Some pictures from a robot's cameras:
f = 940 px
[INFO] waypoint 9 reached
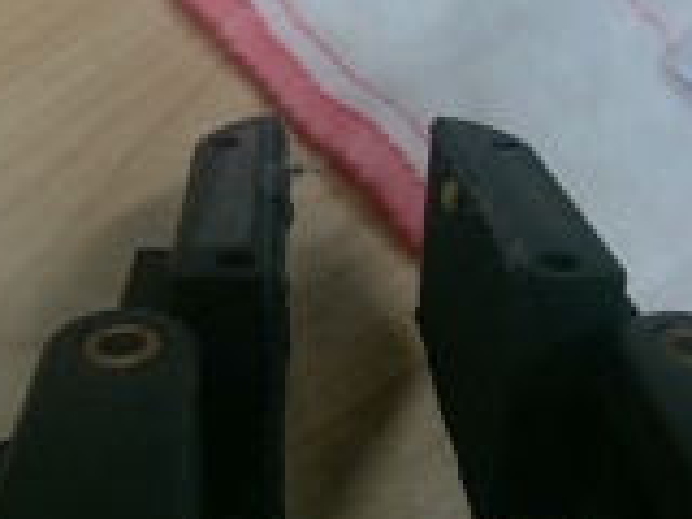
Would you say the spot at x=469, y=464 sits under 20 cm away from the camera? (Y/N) Y
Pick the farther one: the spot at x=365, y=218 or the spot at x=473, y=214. the spot at x=365, y=218
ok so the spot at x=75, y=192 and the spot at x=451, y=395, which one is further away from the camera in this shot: the spot at x=75, y=192
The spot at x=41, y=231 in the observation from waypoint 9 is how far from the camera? roughly 11.5 cm
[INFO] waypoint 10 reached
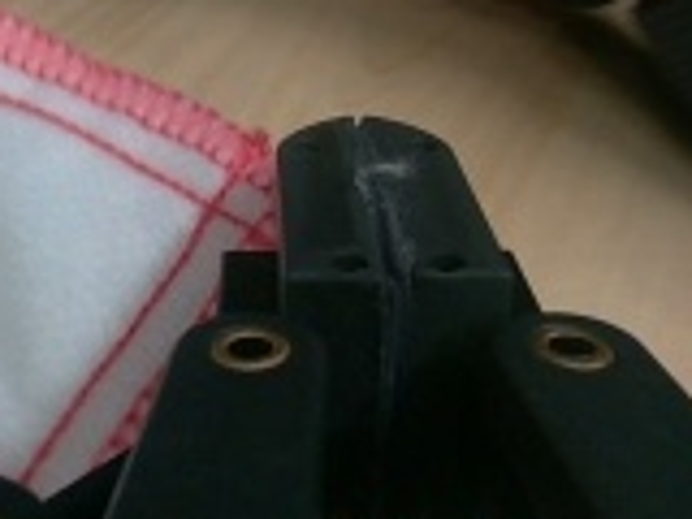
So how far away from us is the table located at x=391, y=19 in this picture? roughly 24.0 cm
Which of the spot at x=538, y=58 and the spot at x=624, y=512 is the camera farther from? the spot at x=538, y=58
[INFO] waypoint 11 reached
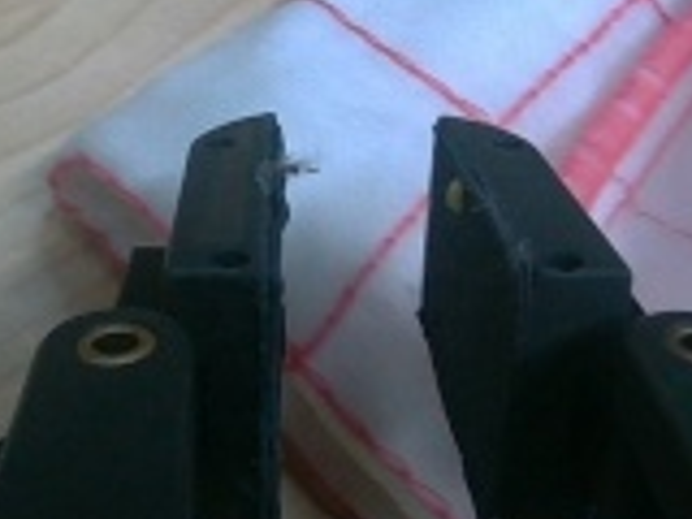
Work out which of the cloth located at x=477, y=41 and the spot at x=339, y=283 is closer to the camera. the spot at x=339, y=283
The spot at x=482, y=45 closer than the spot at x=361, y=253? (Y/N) N
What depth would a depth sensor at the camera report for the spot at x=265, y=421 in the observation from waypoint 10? roughly 6.6 cm
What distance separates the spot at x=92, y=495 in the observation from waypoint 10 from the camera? roughly 6.7 cm
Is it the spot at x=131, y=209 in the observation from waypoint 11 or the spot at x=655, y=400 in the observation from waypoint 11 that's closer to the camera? the spot at x=655, y=400 in the observation from waypoint 11
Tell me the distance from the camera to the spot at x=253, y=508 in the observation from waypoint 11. roughly 8.3 cm
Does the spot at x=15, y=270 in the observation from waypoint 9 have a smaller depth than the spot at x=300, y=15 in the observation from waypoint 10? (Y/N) Y
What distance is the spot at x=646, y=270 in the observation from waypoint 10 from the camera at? roughly 22.4 cm
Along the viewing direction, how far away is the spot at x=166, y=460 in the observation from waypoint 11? roughly 6.1 cm
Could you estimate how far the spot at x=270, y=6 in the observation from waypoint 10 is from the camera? roughly 22.8 cm
